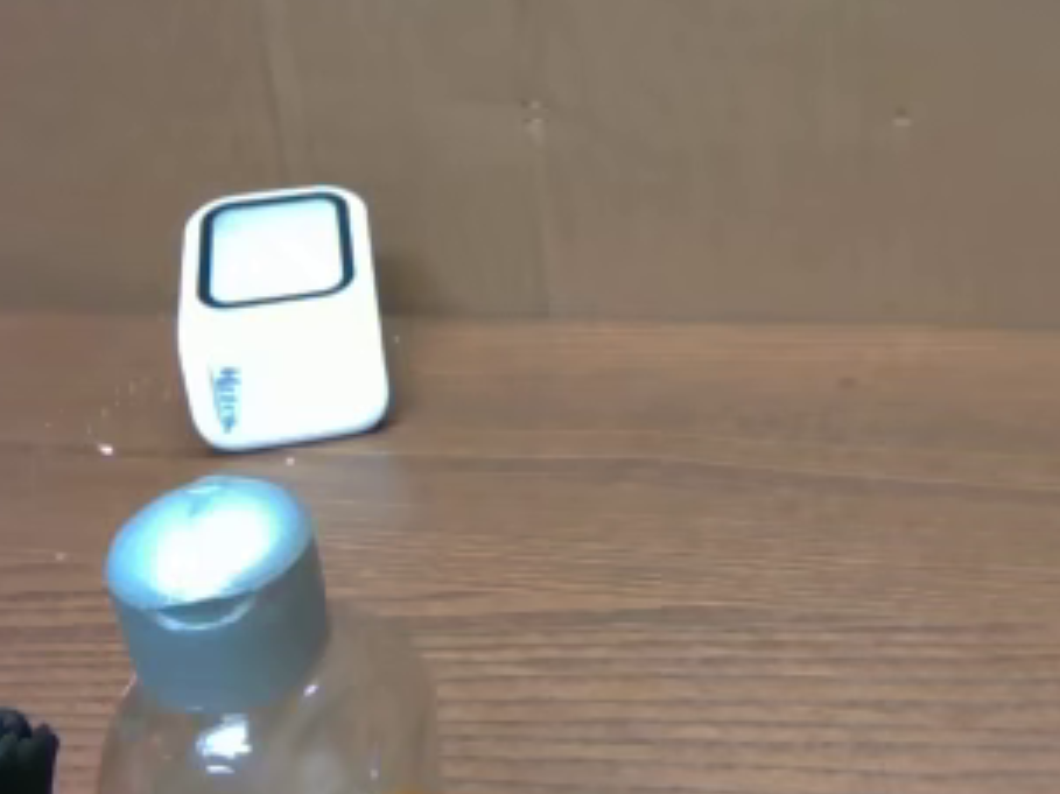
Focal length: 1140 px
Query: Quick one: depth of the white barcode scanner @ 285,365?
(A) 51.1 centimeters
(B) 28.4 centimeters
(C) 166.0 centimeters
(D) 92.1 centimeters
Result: A
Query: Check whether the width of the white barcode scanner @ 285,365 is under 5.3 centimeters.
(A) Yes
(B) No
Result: B
